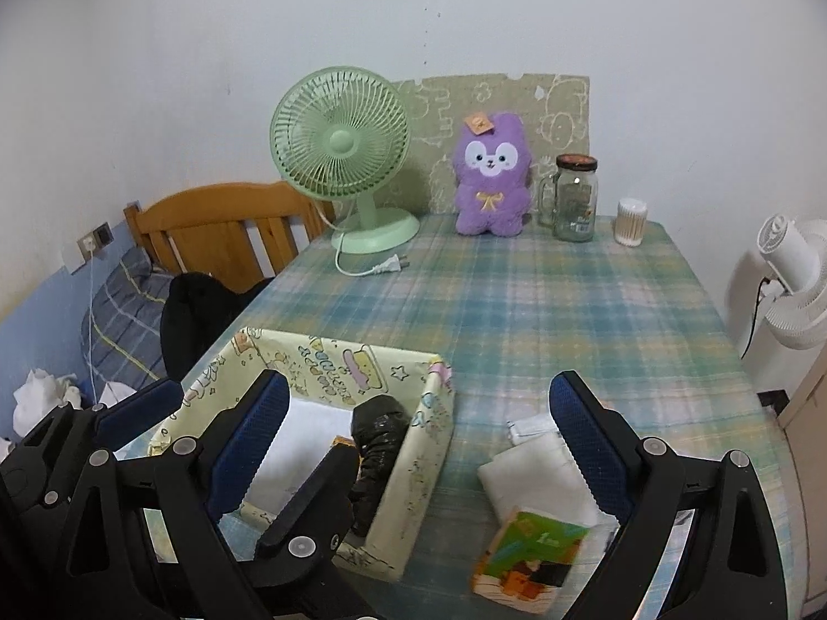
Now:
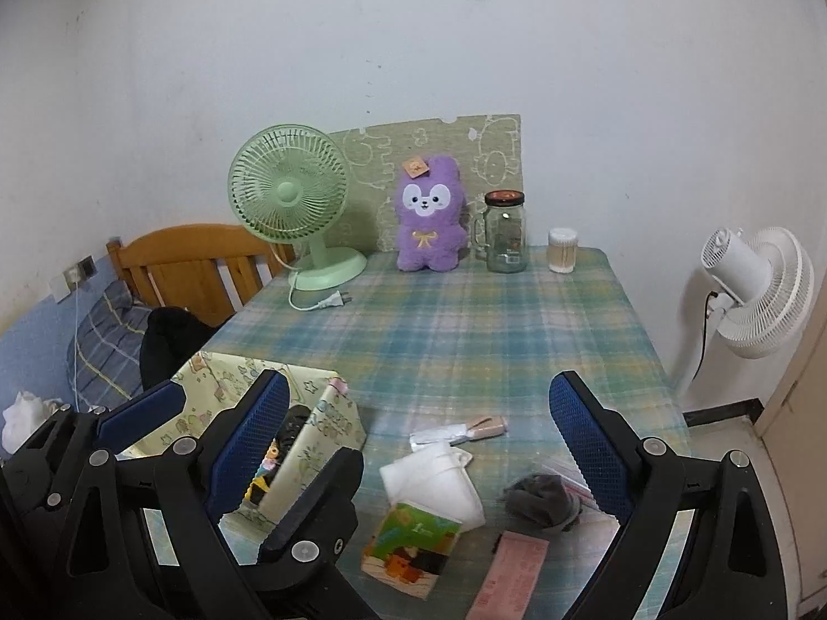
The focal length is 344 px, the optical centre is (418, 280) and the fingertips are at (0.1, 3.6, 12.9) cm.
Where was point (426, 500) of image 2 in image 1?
[548, 504]
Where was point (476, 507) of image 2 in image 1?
[593, 506]
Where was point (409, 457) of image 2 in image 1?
[512, 452]
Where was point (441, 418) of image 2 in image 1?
[536, 403]
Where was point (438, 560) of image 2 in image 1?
[560, 570]
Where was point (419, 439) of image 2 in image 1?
[523, 430]
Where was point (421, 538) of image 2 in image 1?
[546, 549]
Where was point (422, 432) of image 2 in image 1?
[524, 422]
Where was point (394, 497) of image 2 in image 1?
[501, 501]
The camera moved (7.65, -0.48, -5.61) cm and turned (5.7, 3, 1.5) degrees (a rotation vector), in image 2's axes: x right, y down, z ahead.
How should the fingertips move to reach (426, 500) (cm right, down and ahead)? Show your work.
Same point in image 1: (548, 504)
Lens distortion: too large to triangulate
Estimated depth: about 24.6 cm
Right of the camera: about 0.7 cm
Down from the camera: about 18.5 cm
From the fingertips = (right, down, depth) - fingertips = (0.7, 18.5, 24.6) - (0.1, 3.6, 12.9) = (0.6, 14.9, 11.7) cm
Between the fingers? no
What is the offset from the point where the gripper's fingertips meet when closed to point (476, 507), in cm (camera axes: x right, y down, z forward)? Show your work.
Same point in image 1: (593, 506)
Lens distortion: too large to triangulate
Estimated depth: about 23.5 cm
Right of the camera: about 4.8 cm
Down from the camera: about 18.7 cm
From the fingertips = (right, down, depth) - fingertips = (4.8, 18.7, 23.5) - (0.1, 3.6, 12.9) = (4.7, 15.1, 10.6) cm
Between the fingers? no
